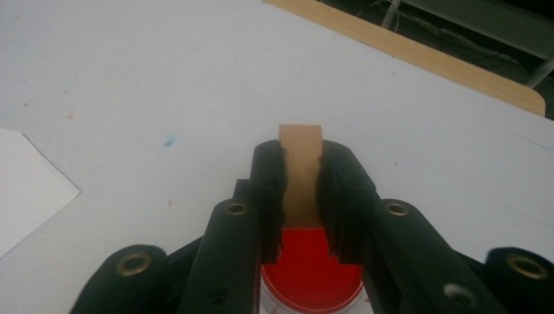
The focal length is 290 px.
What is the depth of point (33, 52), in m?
0.299
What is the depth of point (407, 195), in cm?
24.7
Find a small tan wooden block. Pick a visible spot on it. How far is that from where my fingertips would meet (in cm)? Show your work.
Where the fingertips would meet: at (298, 173), depth ≈ 11.2 cm
Small tan wooden block: at (301, 139), depth ≈ 10.1 cm
Forward = object depth - fingertip depth = 10.1 - 11.2 = -1.1 cm
Right of the fingertips ≈ 0.0 cm
Down from the fingertips ≈ -1.3 cm
Straight-line distance = √(forward² + right² + down²) = √((-1.1)² + 0.0² + (-1.3)²) = 1.7 cm
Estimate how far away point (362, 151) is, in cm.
27.1
